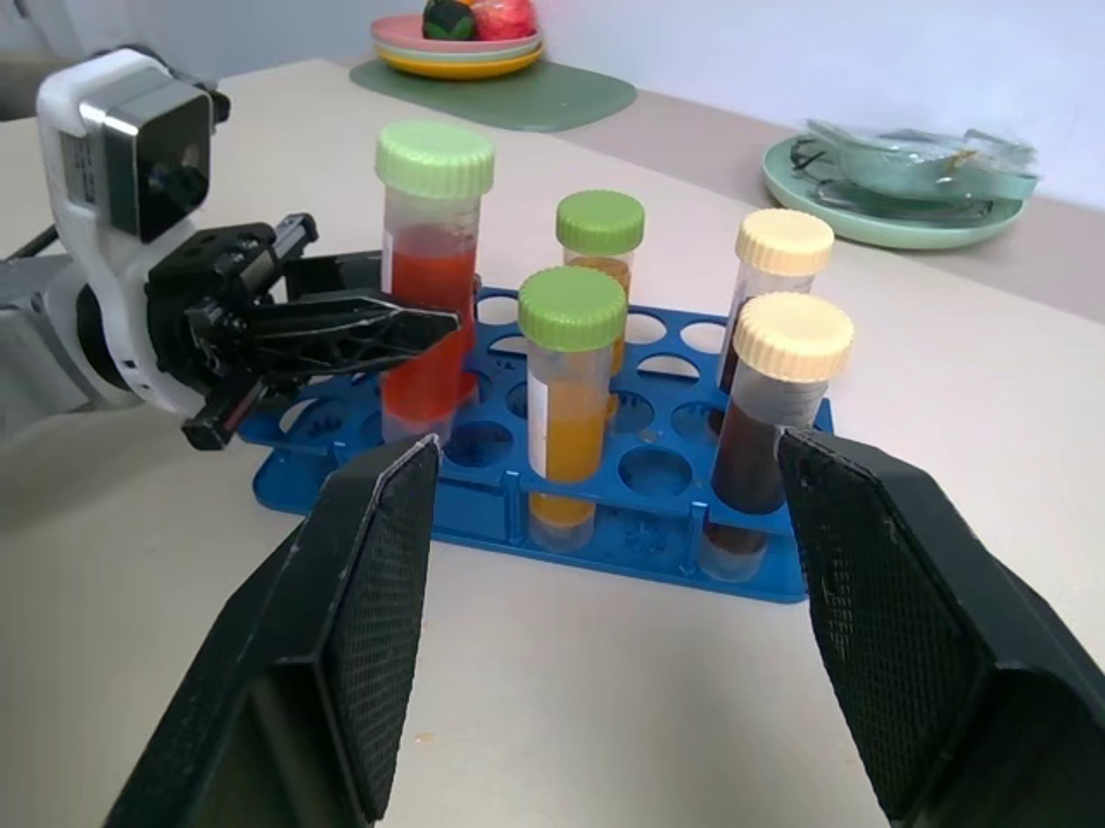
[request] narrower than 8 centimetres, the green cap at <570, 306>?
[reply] Yes
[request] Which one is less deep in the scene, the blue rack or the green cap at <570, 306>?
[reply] The green cap
